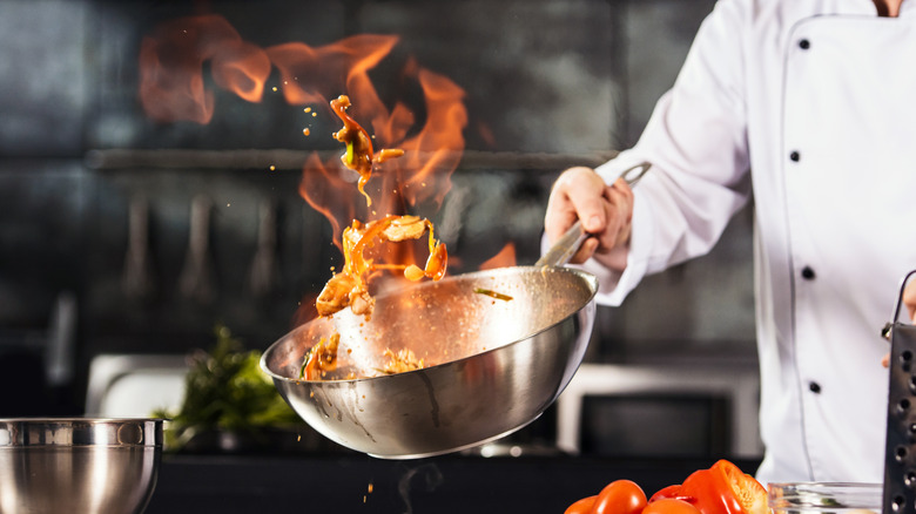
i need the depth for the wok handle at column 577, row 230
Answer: 1.37 m
